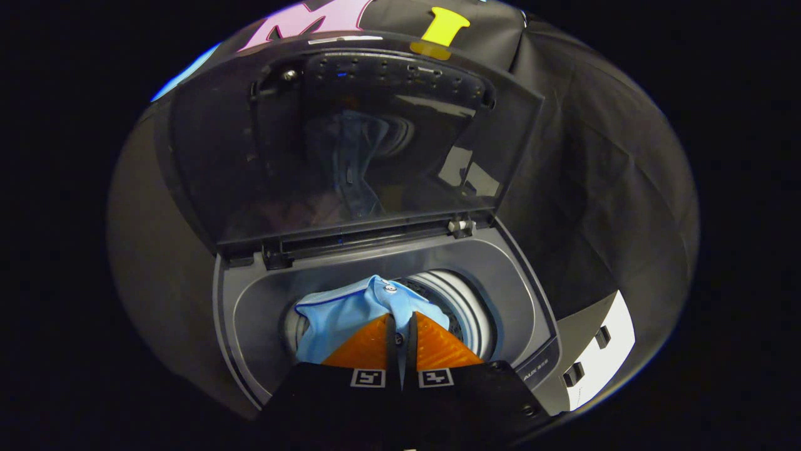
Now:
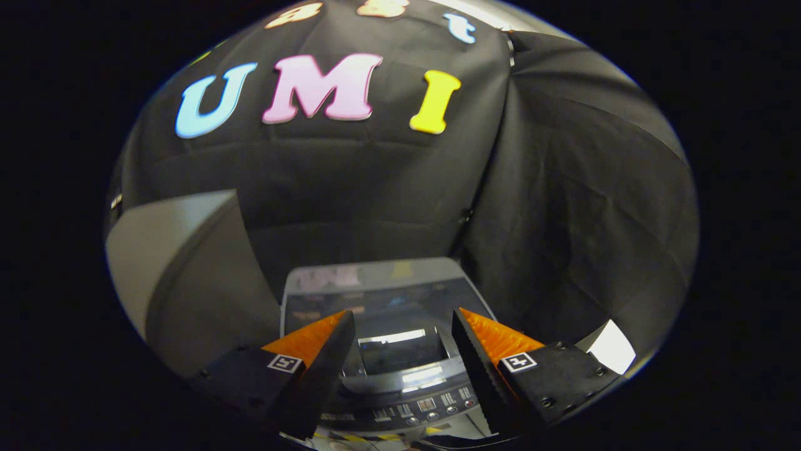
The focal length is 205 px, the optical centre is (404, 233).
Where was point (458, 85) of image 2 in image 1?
[467, 24]
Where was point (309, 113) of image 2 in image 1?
[292, 38]
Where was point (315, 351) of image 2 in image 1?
on the gripper
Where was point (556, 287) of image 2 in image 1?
[566, 242]
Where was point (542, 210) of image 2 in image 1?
[557, 154]
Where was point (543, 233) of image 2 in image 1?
[557, 178]
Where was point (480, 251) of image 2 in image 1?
hidden
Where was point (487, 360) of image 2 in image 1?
on the gripper
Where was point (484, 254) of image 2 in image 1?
hidden
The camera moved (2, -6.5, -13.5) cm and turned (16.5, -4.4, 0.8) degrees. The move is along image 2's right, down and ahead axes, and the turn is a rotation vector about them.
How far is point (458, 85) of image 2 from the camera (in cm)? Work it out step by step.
Same point in image 1: (467, 24)
Lens distortion: too large to triangulate
Depth ≈ 57.8 cm
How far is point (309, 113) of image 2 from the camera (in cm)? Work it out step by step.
Same point in image 1: (292, 38)
Lens distortion: too large to triangulate
Depth ≈ 48.1 cm
